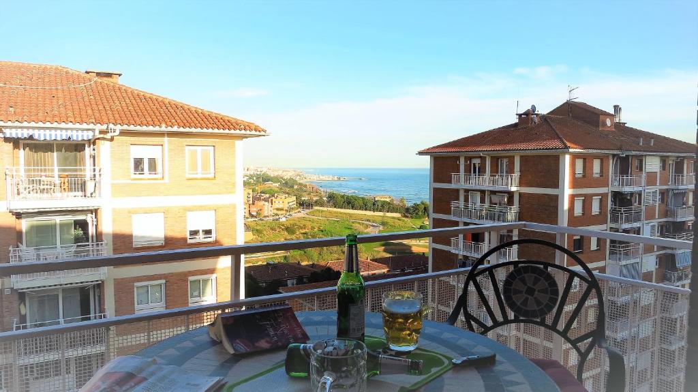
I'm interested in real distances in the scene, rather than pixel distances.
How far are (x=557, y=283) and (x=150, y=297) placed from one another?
419 inches

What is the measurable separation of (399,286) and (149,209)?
358 inches

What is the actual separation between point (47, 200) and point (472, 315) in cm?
958

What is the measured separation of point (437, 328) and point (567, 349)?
721 millimetres

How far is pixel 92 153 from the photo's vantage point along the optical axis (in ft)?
30.2

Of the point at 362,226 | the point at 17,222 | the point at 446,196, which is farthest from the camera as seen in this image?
the point at 446,196

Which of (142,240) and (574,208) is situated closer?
(142,240)

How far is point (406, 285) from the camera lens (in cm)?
192

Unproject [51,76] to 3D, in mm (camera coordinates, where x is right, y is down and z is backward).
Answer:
(-6124, -2469, -9953)

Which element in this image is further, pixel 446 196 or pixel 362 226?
pixel 446 196

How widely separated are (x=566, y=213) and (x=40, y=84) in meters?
12.9

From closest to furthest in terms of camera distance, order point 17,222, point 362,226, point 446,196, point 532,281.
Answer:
point 532,281 → point 17,222 → point 362,226 → point 446,196

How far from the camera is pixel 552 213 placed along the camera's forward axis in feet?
46.4

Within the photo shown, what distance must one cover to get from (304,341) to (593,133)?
48.9 feet

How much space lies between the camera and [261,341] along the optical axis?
856 millimetres

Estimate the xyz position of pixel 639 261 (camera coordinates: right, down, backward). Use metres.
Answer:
(8.47, 1.91, -14.09)

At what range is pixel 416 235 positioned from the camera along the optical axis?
6.02 feet

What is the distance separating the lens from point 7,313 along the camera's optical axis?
934 centimetres

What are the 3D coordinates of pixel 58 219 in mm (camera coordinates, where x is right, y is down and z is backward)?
(-5694, 455, -9492)

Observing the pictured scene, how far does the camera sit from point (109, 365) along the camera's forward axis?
690mm

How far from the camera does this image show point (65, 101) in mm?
8766

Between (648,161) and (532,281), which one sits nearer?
(532,281)

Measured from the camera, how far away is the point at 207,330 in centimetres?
94
